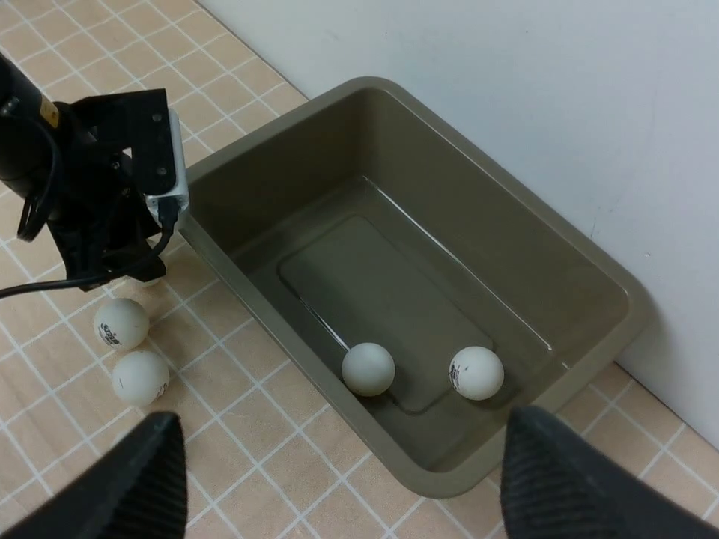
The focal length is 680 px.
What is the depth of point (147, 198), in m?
0.417
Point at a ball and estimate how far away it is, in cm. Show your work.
Location: (367, 364)
Endpoints: (341, 369), (395, 369)
Span in pixels = 395 - 341 = 54 px
Physical span ≈ 3.9 cm
Distance from the camera = focal length × physical span / span in pixels = 680 × 3.9 / 54 = 49.1 cm
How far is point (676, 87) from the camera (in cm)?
38.7
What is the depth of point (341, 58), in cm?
62.0
